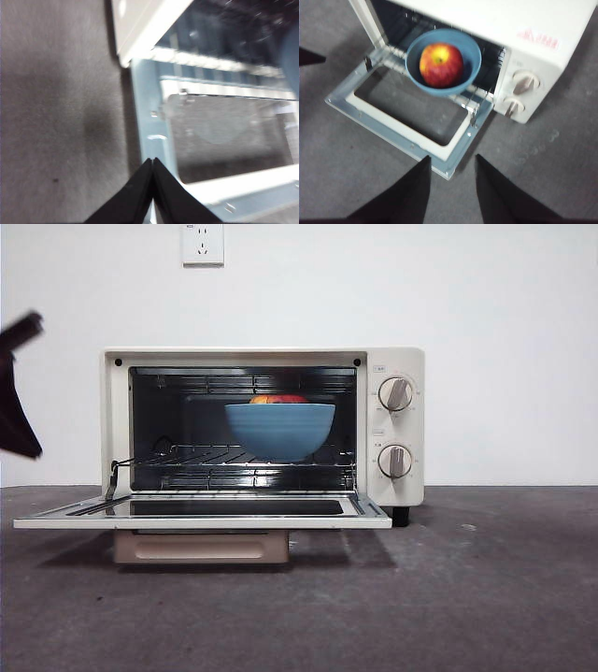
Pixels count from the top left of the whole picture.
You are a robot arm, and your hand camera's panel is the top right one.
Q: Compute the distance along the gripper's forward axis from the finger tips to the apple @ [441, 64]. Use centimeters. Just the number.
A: 22.5
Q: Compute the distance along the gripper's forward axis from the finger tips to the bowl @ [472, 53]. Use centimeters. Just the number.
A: 24.3
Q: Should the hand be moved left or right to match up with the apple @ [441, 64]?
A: left
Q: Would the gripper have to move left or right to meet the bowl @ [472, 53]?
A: right
